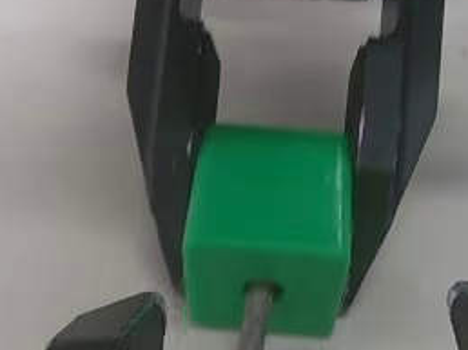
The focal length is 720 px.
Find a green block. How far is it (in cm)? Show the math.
Position in the image: (271, 189)
Edge pixels: (188, 224), (349, 236)
Span in pixels = sqrt((349 - 188)^2 + (236 - 224)^2) = 161 px
Actual span: about 2.8 cm
Depth = focal length * actual span / span in pixels = 720 * 2.8 / 161 = 12.5 cm
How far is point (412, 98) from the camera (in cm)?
13.3
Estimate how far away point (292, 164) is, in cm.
13.4
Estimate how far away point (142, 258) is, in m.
0.146
